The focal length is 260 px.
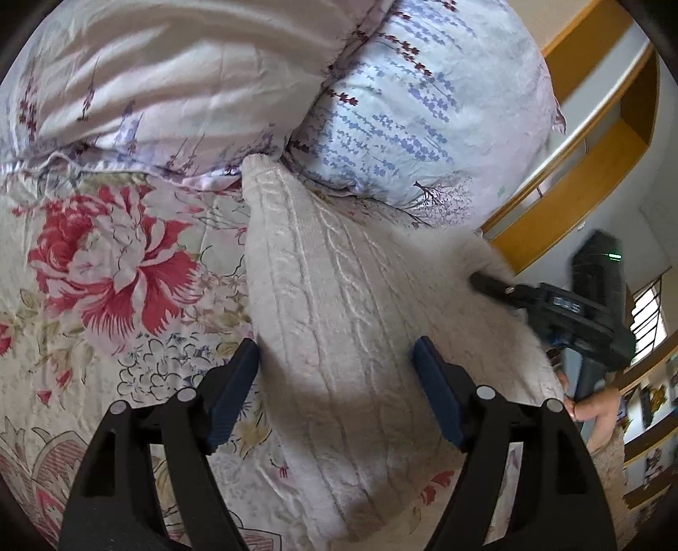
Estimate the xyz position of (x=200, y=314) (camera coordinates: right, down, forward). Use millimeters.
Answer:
(-74, 20, 126)

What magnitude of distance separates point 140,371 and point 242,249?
0.340 feet

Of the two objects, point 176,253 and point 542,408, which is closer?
point 542,408

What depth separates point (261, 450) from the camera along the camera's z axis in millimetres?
102

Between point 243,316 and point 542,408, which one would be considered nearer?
point 542,408

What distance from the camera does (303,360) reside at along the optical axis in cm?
10.8

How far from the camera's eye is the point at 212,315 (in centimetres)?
13.0

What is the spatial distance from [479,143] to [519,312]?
215 mm

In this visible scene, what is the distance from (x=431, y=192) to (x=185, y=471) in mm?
367

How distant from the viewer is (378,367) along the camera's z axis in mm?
109

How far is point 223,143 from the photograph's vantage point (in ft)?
0.530

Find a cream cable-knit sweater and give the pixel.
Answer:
(339, 297)

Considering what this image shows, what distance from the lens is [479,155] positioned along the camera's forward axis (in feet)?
0.919

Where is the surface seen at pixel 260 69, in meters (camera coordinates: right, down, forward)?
(-0.055, -0.149, 0.137)

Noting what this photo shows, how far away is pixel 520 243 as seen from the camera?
54.72 inches

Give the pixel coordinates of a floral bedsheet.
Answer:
[106,276]

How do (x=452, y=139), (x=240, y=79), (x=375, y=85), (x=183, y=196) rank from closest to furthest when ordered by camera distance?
(x=240, y=79), (x=183, y=196), (x=375, y=85), (x=452, y=139)

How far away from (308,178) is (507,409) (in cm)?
26.1

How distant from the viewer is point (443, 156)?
272 mm
